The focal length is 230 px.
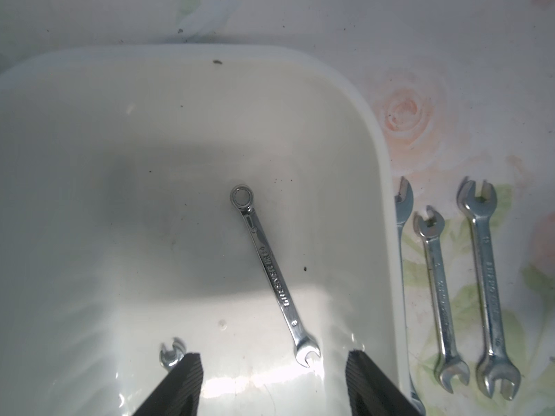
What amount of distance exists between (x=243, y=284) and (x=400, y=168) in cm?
13.2

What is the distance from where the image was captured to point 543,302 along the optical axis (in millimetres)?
179

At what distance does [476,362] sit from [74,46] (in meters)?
0.337

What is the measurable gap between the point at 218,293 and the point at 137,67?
117 millimetres

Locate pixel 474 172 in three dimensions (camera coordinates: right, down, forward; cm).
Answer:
(14.6, -2.4, 17.5)

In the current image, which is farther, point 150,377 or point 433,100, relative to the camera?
point 433,100

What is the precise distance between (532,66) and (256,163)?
222 millimetres

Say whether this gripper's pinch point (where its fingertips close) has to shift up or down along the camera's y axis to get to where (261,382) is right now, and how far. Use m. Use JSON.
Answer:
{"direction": "down", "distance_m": 0.052}

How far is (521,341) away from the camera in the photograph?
0.175 metres

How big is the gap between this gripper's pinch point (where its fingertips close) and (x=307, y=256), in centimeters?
7.1

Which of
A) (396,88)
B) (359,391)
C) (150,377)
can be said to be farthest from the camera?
(396,88)

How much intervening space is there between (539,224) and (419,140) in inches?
4.54

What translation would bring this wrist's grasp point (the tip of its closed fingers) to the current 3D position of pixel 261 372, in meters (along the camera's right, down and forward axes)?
(-0.010, 0.046, 0.055)

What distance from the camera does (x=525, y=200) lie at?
18.0cm

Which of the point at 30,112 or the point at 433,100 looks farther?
the point at 433,100

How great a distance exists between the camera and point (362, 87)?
16.7cm

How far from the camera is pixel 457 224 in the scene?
17.2cm

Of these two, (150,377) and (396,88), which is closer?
(150,377)

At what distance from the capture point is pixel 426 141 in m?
0.171

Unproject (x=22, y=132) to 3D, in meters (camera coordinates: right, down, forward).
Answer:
(-0.100, -0.028, 0.091)

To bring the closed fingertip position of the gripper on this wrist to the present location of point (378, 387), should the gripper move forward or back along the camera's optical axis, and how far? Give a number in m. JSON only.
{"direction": "back", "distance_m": 0.025}

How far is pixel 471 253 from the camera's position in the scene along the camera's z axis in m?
0.172

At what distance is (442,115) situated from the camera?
173 millimetres

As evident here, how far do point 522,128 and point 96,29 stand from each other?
302 mm

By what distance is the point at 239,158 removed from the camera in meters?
0.153

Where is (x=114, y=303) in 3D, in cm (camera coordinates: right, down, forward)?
(-9.9, 5.5, 13.9)

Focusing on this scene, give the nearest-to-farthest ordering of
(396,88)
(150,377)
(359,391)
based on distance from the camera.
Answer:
(359,391)
(150,377)
(396,88)
